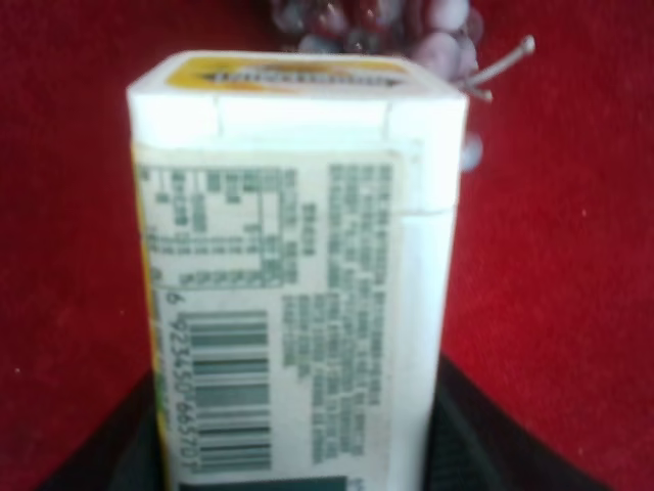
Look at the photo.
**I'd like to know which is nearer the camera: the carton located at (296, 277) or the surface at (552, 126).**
Looks like the carton located at (296, 277).

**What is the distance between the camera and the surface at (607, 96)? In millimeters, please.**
Estimated at 317 mm.

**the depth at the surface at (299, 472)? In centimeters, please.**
Depth: 10.0 cm.

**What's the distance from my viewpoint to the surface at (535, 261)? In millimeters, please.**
The surface at (535, 261) sits about 318 mm away.

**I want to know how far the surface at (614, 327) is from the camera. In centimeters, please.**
Roughly 32.4 cm.

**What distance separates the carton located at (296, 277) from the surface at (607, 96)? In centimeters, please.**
Looks like 28.4 cm.

